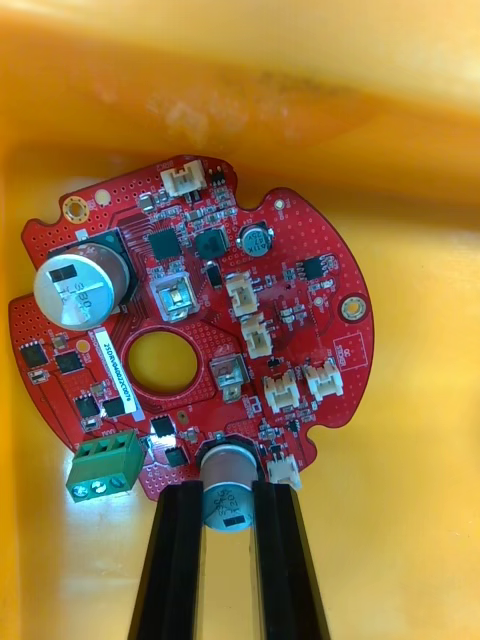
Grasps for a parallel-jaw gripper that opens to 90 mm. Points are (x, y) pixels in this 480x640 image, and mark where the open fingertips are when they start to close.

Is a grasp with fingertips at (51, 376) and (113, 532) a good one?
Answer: Yes

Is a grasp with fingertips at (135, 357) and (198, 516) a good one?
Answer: No

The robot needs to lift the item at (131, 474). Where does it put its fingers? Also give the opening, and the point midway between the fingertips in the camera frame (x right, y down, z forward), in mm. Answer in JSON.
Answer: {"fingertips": [[86, 409], [128, 499]], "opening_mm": 31, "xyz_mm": [-33, 40, 106]}

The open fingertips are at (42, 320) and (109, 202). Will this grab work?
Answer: Yes

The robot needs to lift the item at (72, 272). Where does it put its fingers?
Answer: [[32, 208], [151, 338]]

